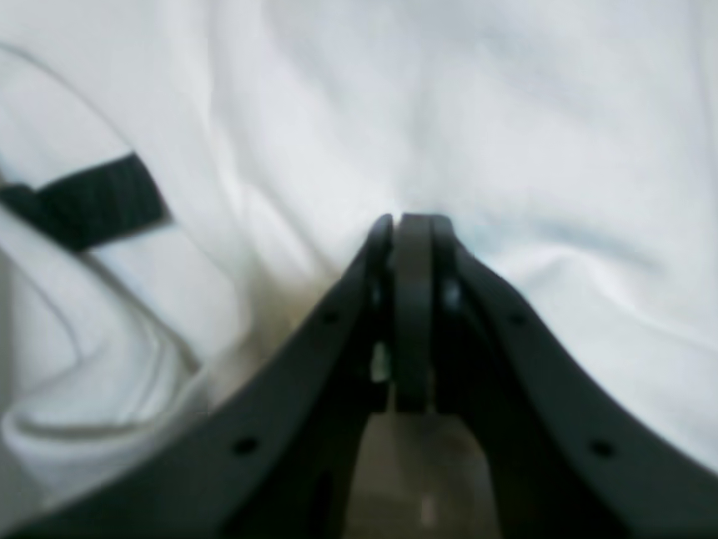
**Which way, right or left, should you tell someone standing behind the camera and facing the same way to turn so the black tag at <83, 200> is straight ahead?**
Left

**If a spotlight crossed the photo starting at the left edge, would it light the white fabric at <520, 134> before or after lighting the centre?**
After

